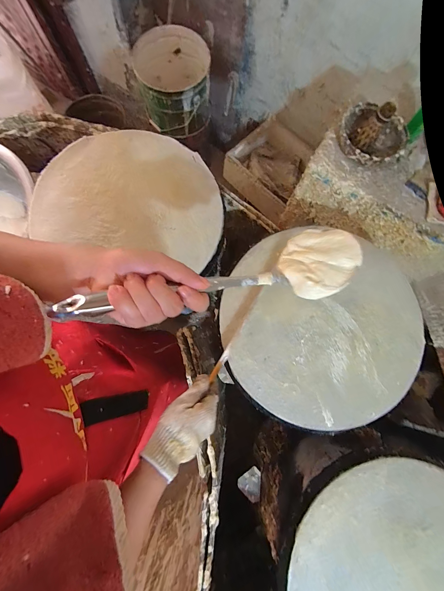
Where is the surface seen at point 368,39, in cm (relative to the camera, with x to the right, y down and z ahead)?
(51.1, -89.4, 88.1)

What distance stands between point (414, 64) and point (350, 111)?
0.564 m

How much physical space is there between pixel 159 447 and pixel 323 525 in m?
0.312

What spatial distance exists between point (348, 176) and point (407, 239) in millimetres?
213

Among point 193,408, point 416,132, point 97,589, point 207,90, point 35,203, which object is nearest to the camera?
point 97,589

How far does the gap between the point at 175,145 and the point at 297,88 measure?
37.68 inches

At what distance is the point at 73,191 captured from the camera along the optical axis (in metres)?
0.525

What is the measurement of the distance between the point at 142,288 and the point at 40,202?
0.458 m

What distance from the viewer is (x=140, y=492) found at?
0.325m

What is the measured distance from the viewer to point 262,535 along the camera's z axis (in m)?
0.849

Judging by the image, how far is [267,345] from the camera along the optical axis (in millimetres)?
469

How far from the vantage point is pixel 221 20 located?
40.29 inches

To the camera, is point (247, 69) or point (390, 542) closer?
point (390, 542)

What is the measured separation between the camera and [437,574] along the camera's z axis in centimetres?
40.5

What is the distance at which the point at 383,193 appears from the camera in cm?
56.2

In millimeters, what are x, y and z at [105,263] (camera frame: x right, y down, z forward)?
(-109, -30, 237)

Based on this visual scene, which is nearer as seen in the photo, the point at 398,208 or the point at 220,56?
the point at 398,208

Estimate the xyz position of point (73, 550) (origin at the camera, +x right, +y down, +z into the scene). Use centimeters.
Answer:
(-11.0, 18.9, 18.7)

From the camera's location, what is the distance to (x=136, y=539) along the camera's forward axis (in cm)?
30.1

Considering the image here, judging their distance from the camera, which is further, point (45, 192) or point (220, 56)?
point (220, 56)

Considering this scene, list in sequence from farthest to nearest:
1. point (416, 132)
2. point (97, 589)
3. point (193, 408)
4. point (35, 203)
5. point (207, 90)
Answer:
1. point (207, 90)
2. point (416, 132)
3. point (35, 203)
4. point (193, 408)
5. point (97, 589)

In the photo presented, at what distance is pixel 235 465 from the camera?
1.079 m

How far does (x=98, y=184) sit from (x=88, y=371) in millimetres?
381
